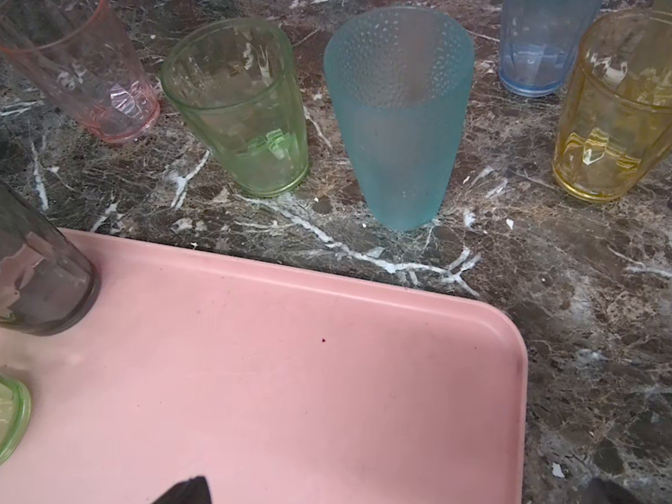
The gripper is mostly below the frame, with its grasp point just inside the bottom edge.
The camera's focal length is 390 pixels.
> Is moving up or moving down in the wrist cam view what aims the gripper at the frosted teal tumbler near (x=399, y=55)?
It has to go up to point at the frosted teal tumbler.
> Along the approach direction, how far is the frosted teal tumbler past the fingertips?
I'd say 204mm.
> How far left or right of the fingertips is the frosted teal tumbler?
7mm right, more or less.
